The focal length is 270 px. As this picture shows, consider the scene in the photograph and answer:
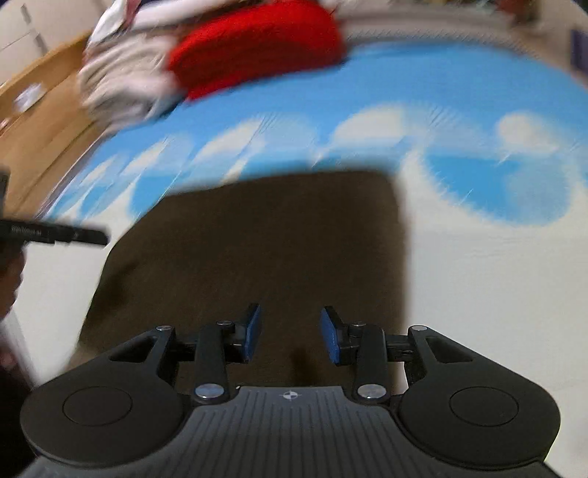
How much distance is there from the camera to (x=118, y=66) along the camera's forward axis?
0.758 metres

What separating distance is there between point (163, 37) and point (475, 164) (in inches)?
42.07

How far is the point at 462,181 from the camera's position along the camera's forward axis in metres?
0.311

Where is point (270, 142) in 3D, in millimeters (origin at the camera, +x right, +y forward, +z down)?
(-40, 494, -200)

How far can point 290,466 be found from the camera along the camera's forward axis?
0.121 feet

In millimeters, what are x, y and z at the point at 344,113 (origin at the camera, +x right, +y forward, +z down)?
(103, 492, -268)

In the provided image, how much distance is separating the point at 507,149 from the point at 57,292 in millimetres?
894

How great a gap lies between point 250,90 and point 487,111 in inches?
25.59

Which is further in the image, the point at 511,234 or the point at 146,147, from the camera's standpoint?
the point at 146,147

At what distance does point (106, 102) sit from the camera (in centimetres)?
85.7

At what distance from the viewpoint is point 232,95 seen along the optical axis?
0.756 metres

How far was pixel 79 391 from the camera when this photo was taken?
0.150 feet

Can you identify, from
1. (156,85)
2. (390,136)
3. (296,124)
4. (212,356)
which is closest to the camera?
(212,356)

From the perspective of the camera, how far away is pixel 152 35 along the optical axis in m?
0.696

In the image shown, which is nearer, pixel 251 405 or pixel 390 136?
pixel 251 405

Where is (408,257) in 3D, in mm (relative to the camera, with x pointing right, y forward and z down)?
(122, 270, 9)

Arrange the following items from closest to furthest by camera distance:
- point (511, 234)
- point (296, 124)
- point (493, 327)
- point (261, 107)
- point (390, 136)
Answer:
1. point (493, 327)
2. point (511, 234)
3. point (390, 136)
4. point (296, 124)
5. point (261, 107)

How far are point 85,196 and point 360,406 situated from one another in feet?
3.045

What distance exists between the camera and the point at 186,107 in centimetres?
83.6

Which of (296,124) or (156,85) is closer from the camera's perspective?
(296,124)

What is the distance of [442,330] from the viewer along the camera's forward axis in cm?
21.7

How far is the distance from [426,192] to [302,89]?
48.7 cm

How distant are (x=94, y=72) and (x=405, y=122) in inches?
48.38
